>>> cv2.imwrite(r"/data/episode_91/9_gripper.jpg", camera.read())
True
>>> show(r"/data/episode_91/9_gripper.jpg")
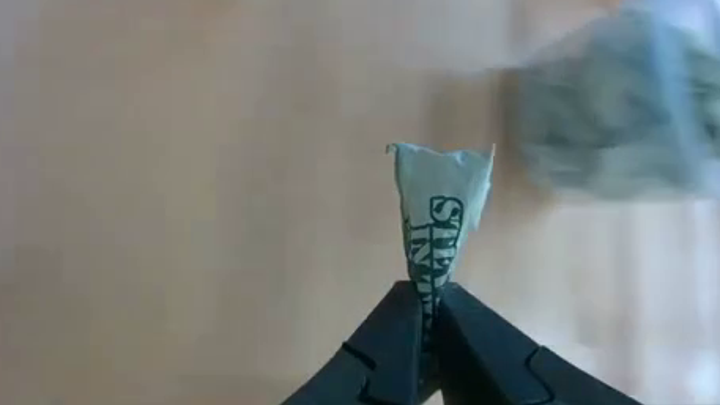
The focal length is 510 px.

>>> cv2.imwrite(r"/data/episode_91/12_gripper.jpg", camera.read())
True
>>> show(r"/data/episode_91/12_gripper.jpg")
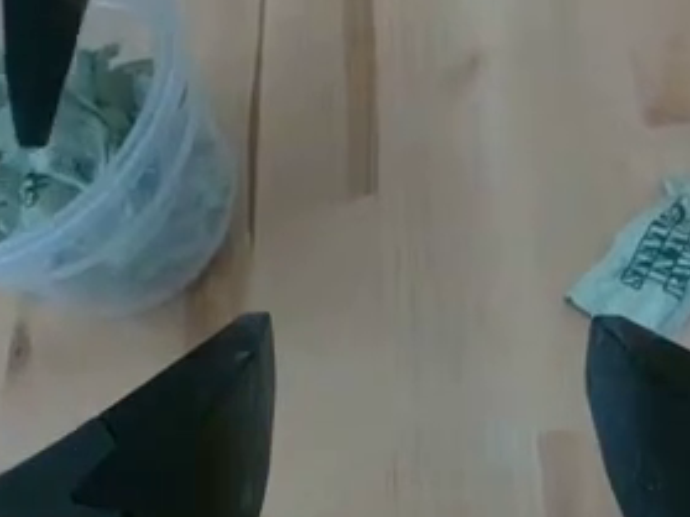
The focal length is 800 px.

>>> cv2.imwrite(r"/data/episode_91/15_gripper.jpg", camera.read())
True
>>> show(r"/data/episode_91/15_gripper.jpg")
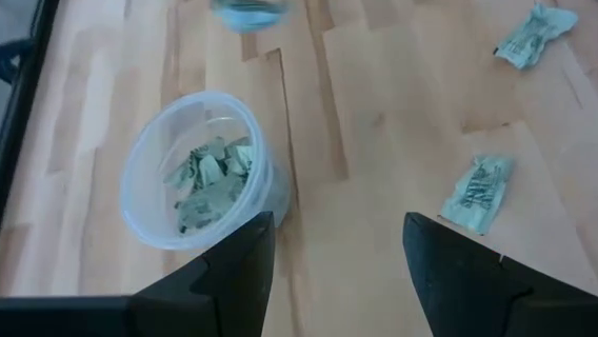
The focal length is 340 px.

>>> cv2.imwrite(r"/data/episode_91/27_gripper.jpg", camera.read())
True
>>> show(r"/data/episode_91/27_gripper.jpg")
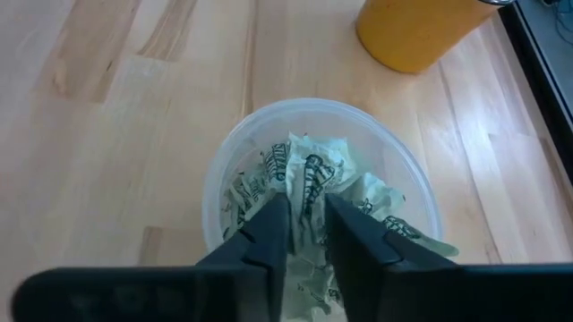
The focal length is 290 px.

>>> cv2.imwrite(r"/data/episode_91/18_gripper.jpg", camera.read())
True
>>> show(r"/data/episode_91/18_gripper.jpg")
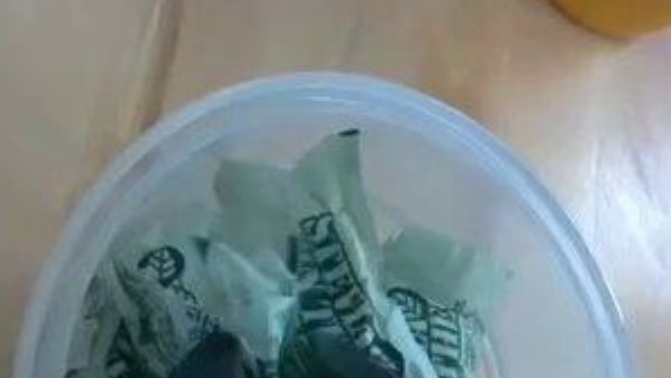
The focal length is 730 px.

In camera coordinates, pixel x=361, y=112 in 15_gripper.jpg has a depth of 282 mm.
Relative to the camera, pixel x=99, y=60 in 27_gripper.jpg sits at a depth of 210 mm.
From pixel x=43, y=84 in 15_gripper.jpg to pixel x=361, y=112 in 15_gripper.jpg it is 448 mm.
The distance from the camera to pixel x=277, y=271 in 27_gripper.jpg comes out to 68 mm.
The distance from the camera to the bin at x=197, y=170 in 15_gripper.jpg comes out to 248 mm.
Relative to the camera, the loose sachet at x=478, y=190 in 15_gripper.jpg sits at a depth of 223 mm.
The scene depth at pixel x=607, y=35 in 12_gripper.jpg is 265 mm.
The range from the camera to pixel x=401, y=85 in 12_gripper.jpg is 278 mm.
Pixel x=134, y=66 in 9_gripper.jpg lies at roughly 151 mm from the camera.
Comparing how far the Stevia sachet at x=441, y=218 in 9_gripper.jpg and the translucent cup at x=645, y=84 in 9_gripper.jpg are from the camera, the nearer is the Stevia sachet.
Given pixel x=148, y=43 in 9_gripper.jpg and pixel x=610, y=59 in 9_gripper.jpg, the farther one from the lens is pixel x=610, y=59 in 9_gripper.jpg.
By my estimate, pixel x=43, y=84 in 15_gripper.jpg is 472 mm from the camera.
